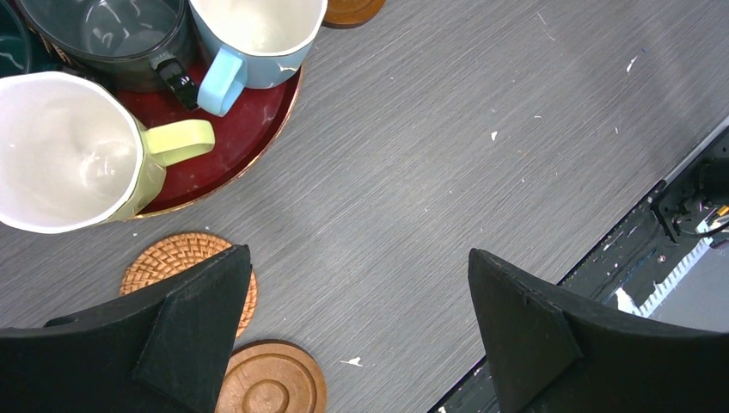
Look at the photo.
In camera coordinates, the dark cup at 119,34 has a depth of twenty-nine centimetres.
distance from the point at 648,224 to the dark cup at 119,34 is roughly sixty-two centimetres
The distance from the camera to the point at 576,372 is seven centimetres.
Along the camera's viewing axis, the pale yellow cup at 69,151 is twenty-six centimetres out.
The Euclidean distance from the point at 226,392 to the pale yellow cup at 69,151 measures twenty-three centimetres.
